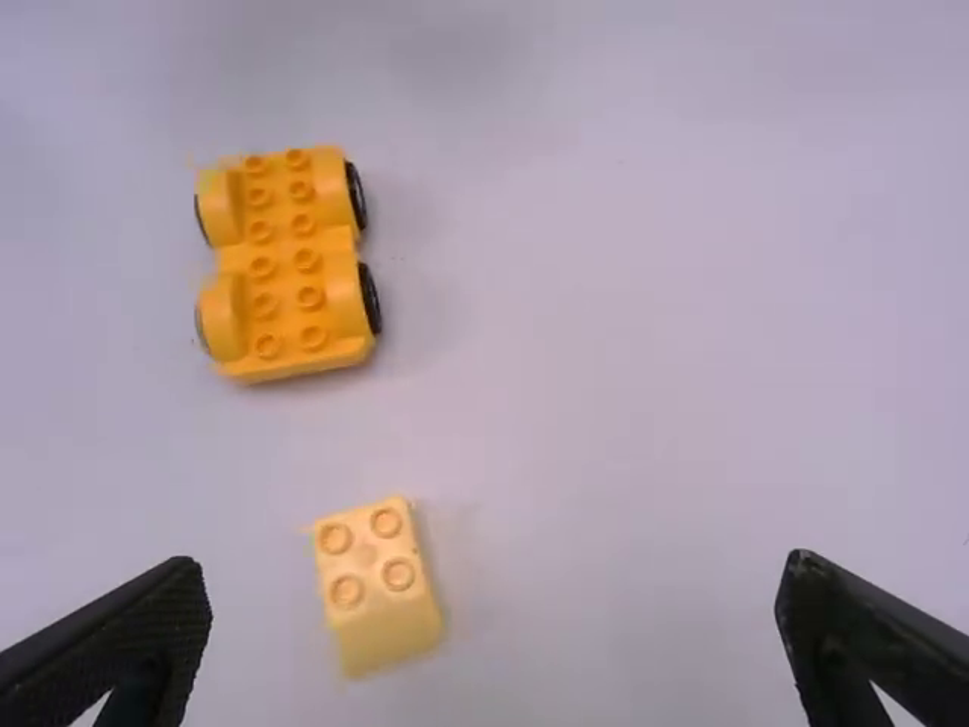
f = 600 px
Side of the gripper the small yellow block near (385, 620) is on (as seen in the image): left
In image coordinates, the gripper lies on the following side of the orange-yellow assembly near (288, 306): right.
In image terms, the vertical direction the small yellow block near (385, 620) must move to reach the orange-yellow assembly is up.
